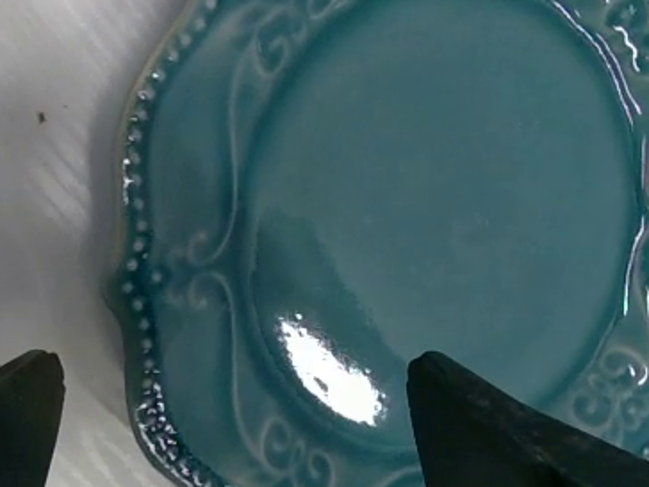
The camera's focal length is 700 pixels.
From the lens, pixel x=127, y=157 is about 5.5 inches away.
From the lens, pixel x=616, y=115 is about 8.4 inches away.
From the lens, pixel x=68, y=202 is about 6.1 inches away.
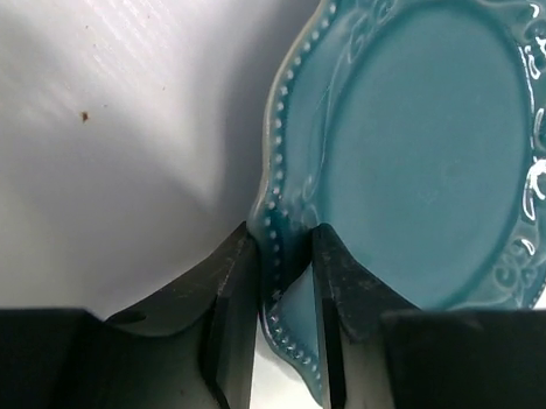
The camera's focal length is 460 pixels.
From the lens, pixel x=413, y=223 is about 6.9 inches away.
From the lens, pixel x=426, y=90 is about 6.5 inches away.
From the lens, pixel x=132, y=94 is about 4.5 inches away.
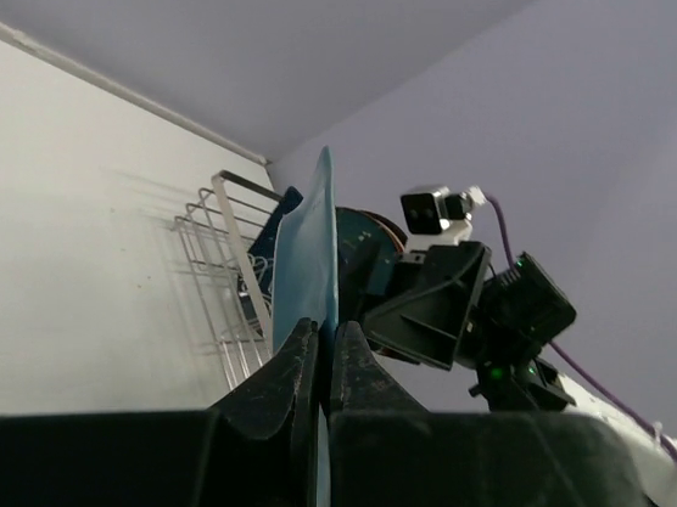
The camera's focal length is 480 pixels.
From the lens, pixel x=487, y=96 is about 35.1 inches away.
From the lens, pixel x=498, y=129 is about 34.6 inches away.
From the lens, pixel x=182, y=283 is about 22.8 inches away.
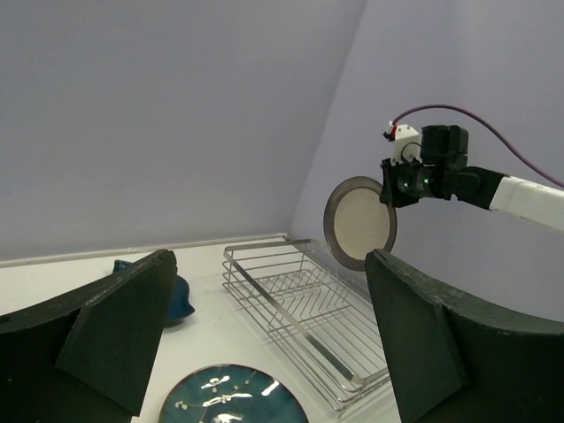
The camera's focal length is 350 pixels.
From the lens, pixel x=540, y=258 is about 28.4 inches away.
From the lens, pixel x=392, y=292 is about 4.5 inches away.
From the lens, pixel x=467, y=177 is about 20.4 inches away.
